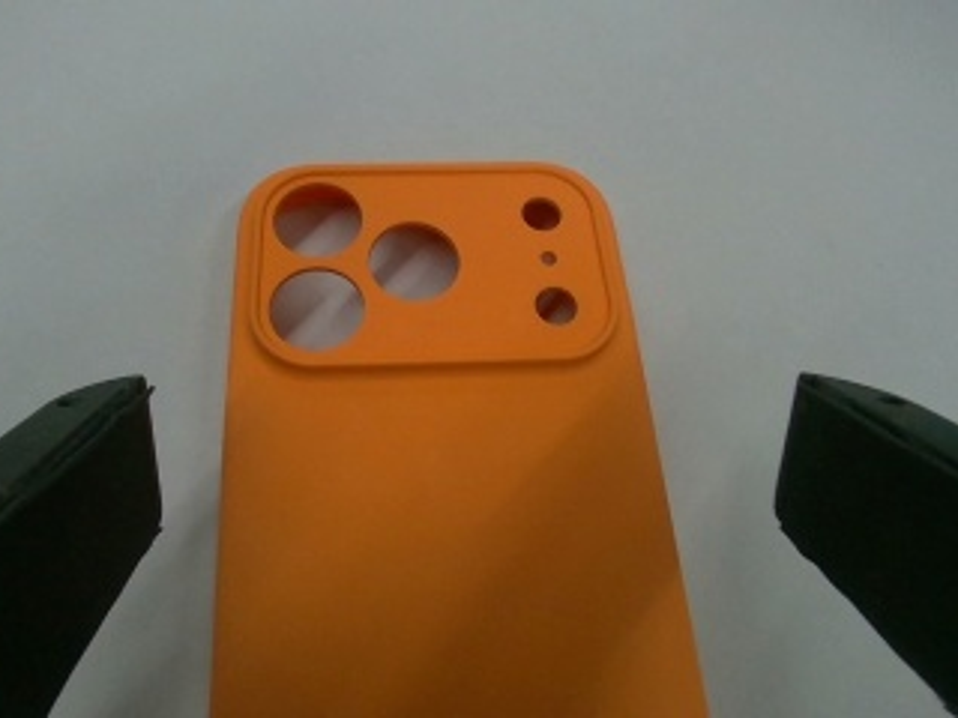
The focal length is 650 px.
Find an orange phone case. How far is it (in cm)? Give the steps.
Pixel: (444, 450)
Endpoints: (226, 439), (654, 439)
Size in pixels = 654 − 226 = 428 px
Real size ≈ 7.4 cm
Distance = focal length × real size ÷ size in pixels = 650 × 7.4 ÷ 428 = 11.2 cm
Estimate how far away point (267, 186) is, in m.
0.127
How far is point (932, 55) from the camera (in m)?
0.165
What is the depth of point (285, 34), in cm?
16.0
